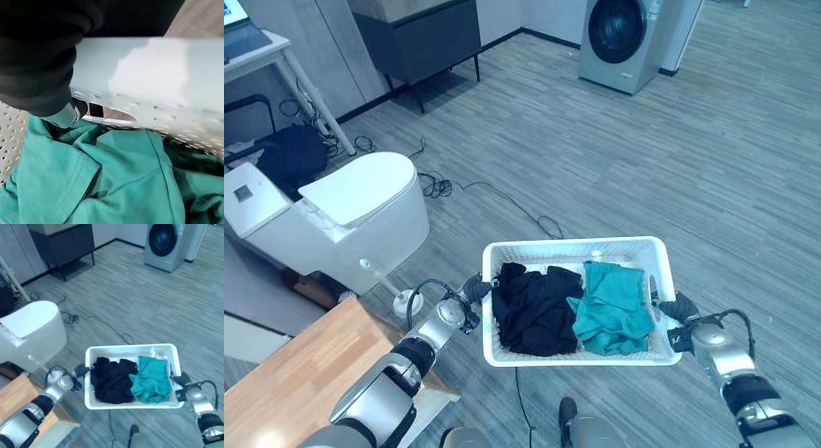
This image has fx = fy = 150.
Q1. Is the spot at pixel (133,36) nearer to the camera than the spot at pixel (136,122), or the other way round?
1) the spot at pixel (133,36) 2) the spot at pixel (136,122)
A1. 1

Q2. Work out how far the spot at pixel (3,114) is from the spot at pixel (136,122).
1) 6.7 inches 2) 1.7 inches 3) 0.9 inches 4) 3.4 inches
A2. 1

Q3. How much distance lies between the spot at pixel (133,36) and the spot at pixel (169,78), point to point?
1) 2.2 inches 2) 1.3 inches
A3. 2

Q4. Estimate the real-world distance between the spot at pixel (128,57) and the spot at pixel (209,168).
1) 5.5 inches 2) 0.6 inches 3) 1.2 inches 4) 2.6 inches
A4. 1

Q5. The spot at pixel (169,78) is how far from the camera?
1) 1.3 inches 2) 0.4 inches 3) 2.5 inches 4) 0.7 inches
A5. 3

Q6. The spot at pixel (128,57) closer than the spot at pixel (3,114)?
1) Yes 2) No
A6. 1

